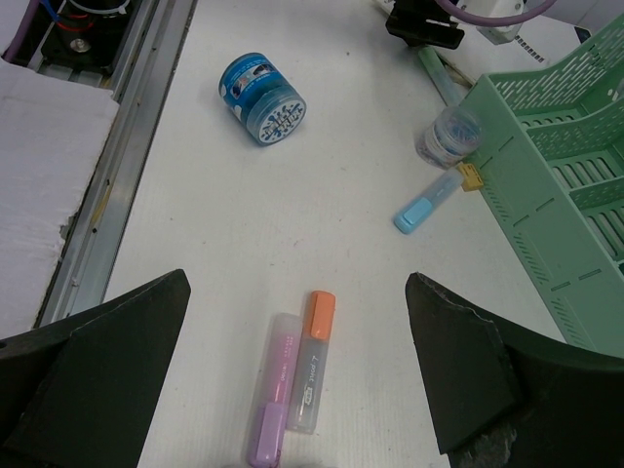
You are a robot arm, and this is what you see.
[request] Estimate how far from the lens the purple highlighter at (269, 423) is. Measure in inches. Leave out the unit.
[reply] 11.2
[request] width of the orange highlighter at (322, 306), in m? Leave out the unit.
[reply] 0.024
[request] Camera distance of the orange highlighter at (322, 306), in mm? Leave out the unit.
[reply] 336
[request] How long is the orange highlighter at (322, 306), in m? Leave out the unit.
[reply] 0.114
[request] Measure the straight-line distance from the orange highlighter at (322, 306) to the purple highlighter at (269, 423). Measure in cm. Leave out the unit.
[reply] 10.3
